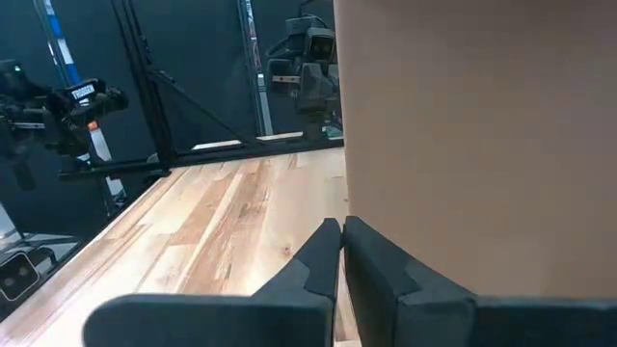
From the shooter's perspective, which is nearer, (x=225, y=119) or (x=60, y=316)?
(x=60, y=316)

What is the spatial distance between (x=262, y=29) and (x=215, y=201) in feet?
1.39

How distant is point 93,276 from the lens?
0.39 meters

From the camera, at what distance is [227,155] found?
757 mm

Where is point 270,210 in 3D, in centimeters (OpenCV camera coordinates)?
(-6.4, 5.7, 49.7)

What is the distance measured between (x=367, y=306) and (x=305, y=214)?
1.304ft

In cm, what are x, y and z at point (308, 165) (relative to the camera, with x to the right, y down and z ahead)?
(-0.4, -2.0, 66.3)

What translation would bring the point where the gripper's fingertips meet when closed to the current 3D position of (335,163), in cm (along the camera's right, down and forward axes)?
(3.9, -4.2, 54.0)

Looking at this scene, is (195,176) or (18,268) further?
(195,176)

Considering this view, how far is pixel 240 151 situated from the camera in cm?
75.7

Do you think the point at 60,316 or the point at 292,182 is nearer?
the point at 60,316

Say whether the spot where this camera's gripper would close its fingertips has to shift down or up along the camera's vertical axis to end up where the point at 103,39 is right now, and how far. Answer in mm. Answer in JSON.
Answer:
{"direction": "up", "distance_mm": 321}

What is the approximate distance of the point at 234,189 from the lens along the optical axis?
596 mm

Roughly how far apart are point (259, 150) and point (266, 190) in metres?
0.20

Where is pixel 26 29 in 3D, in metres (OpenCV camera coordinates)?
(-0.653, -0.333, 0.714)

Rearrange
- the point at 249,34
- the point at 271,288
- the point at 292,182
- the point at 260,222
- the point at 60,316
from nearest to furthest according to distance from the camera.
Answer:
the point at 271,288 → the point at 60,316 → the point at 260,222 → the point at 292,182 → the point at 249,34

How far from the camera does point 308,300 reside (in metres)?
0.04

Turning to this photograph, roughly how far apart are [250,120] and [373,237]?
748mm

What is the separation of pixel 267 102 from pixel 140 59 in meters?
0.30

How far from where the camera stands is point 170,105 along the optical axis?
760mm

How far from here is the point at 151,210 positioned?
55.8cm

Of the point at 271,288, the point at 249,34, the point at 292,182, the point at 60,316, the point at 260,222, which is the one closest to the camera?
the point at 271,288

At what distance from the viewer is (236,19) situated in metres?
0.72

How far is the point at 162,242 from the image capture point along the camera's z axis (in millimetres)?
450

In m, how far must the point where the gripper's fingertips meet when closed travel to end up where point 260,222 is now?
0.37

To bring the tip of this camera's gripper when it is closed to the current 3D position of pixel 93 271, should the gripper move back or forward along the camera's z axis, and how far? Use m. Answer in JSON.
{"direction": "forward", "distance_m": 0.297}

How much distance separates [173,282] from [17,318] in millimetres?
165
